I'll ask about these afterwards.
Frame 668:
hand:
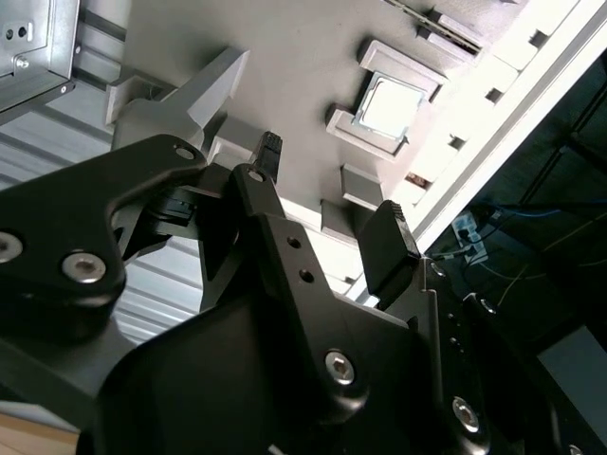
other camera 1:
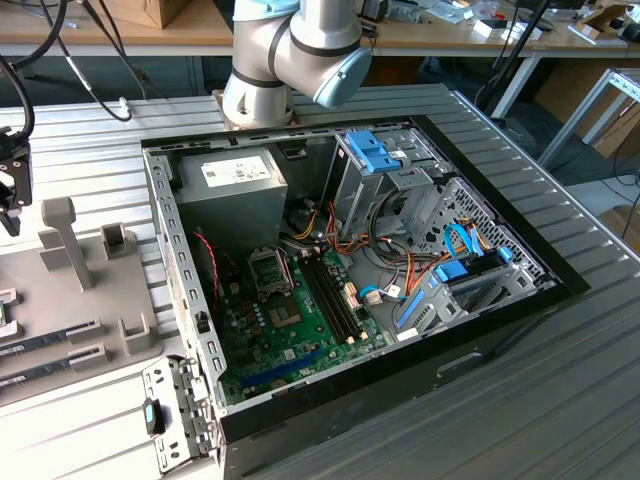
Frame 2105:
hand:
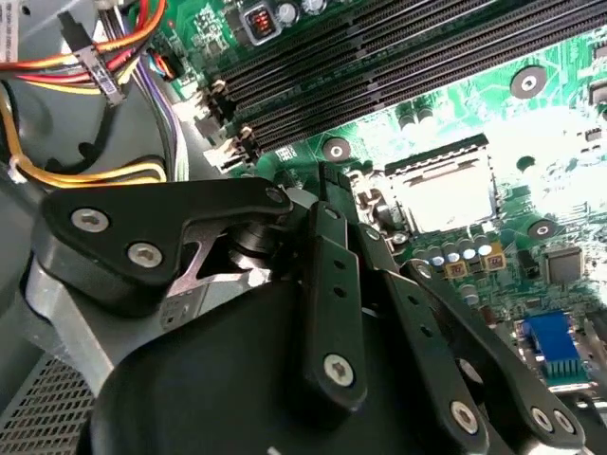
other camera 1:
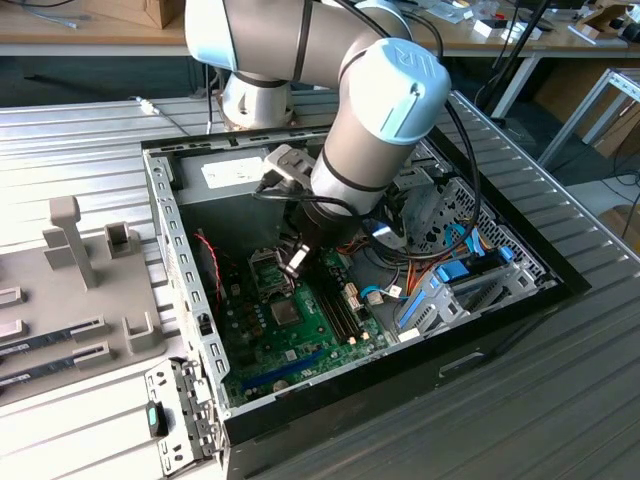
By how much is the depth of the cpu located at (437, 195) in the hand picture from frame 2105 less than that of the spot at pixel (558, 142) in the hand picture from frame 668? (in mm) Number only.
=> 940
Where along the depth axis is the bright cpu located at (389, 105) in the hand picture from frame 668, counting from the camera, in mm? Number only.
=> 246
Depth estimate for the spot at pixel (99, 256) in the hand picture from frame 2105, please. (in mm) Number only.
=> 67
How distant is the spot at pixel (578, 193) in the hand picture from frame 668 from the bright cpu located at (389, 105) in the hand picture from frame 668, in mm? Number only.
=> 1243
